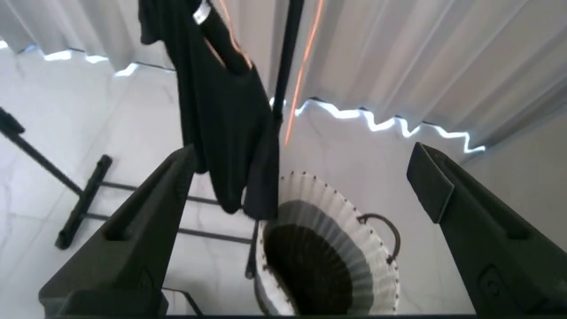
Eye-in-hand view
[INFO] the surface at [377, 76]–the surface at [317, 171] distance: 1.8 feet
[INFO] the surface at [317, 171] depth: 4.6 feet
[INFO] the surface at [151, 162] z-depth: 4.3 feet
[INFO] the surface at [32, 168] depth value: 3.9 feet
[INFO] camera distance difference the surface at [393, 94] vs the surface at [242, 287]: 1.1 feet
